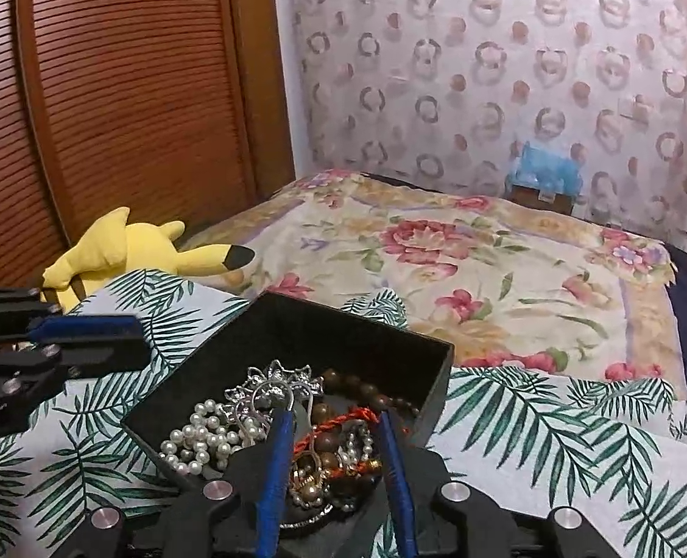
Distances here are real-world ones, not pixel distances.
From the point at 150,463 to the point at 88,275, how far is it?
56.9 centimetres

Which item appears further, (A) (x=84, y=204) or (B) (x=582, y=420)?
(A) (x=84, y=204)

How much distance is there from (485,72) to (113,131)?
162.0 cm

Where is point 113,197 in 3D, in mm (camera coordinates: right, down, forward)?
(-624, -244, 878)

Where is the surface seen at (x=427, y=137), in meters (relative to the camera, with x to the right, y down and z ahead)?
(0.448, -0.766, 1.885)

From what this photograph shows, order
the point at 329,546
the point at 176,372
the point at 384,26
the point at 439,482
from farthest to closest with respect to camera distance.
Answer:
the point at 384,26 → the point at 176,372 → the point at 329,546 → the point at 439,482

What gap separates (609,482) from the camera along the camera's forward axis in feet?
0.500

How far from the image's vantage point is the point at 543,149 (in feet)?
5.277

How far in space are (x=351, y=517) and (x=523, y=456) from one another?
105 mm

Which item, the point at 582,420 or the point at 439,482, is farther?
the point at 582,420

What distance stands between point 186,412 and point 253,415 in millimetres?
41

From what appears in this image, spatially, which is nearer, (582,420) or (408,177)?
(582,420)

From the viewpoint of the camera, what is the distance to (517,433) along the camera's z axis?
0.638ft

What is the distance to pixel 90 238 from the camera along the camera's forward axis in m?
0.607

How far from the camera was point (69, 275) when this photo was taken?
22.85 inches

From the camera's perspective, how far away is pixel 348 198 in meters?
1.303

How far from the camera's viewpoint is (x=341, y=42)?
5.938 feet

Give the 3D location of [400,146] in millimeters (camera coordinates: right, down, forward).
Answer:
(314, -743, 1987)

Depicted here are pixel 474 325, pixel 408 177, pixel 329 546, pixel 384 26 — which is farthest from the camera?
pixel 408 177

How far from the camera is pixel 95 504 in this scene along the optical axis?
0.166m

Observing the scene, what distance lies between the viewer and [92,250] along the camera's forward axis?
0.599 m

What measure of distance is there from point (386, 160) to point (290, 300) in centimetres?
198.7

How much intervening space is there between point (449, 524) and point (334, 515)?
12.0 centimetres
